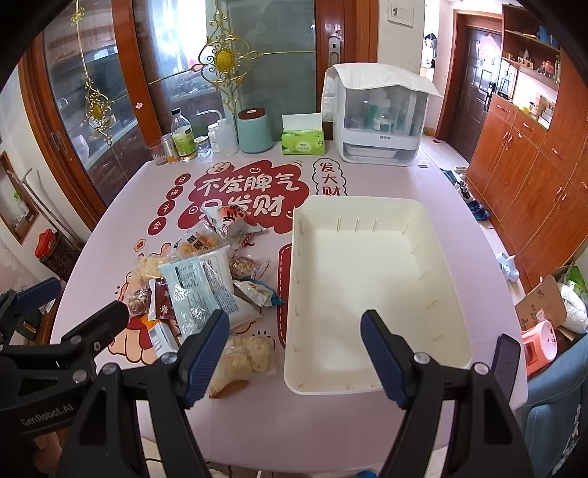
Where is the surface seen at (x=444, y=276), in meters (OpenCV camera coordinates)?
(0.232, 0.037, 0.289)

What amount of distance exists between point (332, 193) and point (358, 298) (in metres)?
0.276

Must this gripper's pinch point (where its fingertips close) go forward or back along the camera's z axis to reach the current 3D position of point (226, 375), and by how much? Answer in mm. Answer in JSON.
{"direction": "forward", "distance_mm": 140}

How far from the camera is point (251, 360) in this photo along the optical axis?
283 millimetres

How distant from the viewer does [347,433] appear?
0.231 metres

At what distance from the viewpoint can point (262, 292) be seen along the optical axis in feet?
1.107

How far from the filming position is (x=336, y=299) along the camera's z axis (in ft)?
1.184

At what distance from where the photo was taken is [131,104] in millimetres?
537

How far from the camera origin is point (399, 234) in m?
0.433

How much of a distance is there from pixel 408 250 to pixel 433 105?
3.177m

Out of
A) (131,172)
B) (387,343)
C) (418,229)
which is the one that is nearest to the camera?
(387,343)

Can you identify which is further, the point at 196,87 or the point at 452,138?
the point at 452,138

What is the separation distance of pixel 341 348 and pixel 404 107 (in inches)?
23.64

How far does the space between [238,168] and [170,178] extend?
0.242m

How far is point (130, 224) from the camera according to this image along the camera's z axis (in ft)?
1.671

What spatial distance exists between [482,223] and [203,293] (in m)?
2.113

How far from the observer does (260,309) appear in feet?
1.170

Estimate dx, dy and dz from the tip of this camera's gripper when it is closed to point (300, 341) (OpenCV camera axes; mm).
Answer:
(8, 95, 185)

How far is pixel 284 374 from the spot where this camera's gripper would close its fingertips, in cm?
12.7

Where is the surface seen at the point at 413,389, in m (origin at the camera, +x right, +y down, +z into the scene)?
(0.043, 0.049, 0.061)

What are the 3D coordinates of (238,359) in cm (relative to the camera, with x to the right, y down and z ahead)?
(-7.7, 14.6, 27.8)

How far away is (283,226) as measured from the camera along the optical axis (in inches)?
18.39

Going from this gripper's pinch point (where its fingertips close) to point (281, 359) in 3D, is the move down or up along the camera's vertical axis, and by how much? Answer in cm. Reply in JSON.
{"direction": "down", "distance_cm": 12.2}

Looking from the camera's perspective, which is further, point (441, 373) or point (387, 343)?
point (387, 343)

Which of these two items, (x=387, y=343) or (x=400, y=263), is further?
(x=400, y=263)

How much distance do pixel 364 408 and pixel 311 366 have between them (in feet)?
0.340

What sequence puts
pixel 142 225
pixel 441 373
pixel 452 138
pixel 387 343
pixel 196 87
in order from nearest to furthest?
pixel 441 373 < pixel 387 343 < pixel 142 225 < pixel 196 87 < pixel 452 138
